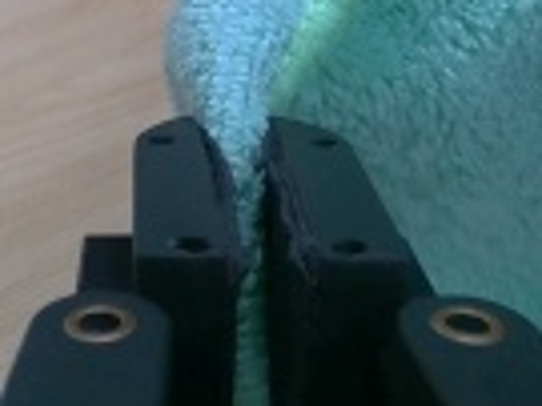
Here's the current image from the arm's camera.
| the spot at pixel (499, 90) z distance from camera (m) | 0.149 |
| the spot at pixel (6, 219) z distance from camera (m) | 0.278 |
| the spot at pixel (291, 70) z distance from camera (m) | 0.126 |
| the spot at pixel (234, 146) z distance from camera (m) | 0.111 |
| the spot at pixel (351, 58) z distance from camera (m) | 0.136 |
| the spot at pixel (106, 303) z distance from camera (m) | 0.077 |
